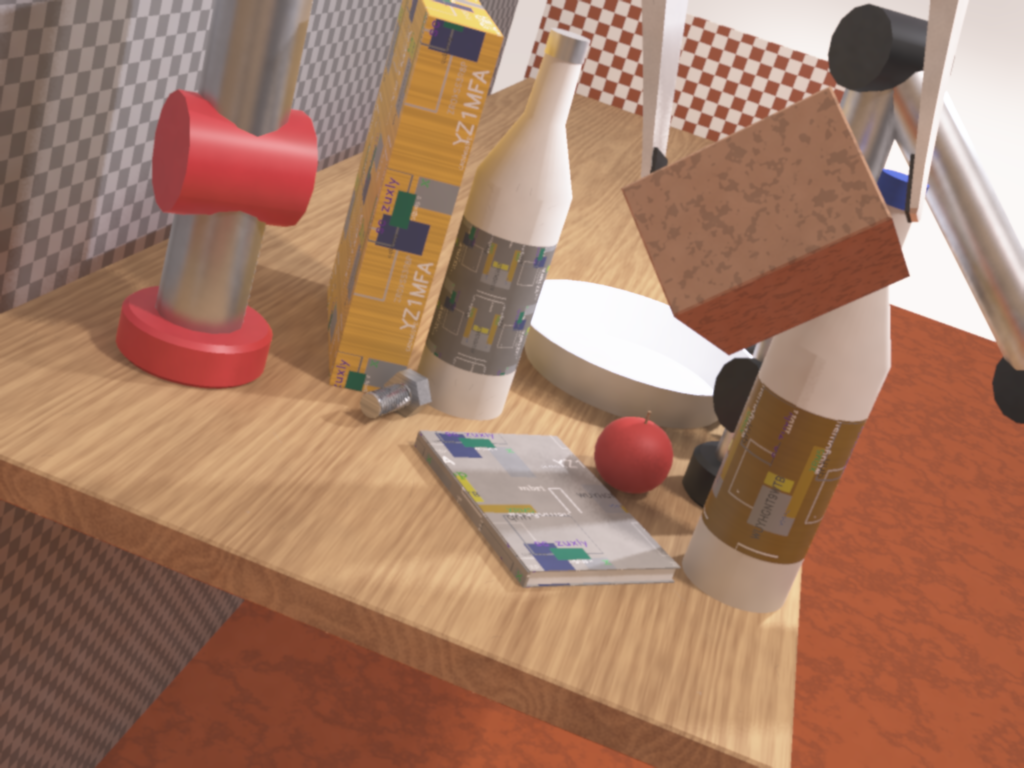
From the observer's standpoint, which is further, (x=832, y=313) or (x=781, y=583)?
(x=781, y=583)

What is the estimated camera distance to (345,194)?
1479 millimetres

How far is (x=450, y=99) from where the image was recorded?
0.923 m

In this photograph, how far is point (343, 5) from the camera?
1.616m

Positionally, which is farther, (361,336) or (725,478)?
(361,336)

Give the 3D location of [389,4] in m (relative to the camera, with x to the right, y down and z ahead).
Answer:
(-0.169, -0.524, 1.790)

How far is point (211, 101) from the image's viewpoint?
34.68 inches

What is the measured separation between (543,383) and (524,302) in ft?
0.520

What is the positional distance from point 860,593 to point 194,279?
91.31 inches

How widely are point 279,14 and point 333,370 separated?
0.897 ft

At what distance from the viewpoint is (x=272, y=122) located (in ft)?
2.924

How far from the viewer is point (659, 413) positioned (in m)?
1.114

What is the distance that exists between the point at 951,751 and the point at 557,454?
5.857 ft

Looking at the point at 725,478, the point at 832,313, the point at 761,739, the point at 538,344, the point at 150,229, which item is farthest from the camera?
the point at 150,229

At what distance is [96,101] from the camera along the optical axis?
43.88 inches

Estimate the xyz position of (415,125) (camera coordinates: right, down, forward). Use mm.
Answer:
(-69, -185, 928)

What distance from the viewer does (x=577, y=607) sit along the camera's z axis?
81.7 centimetres
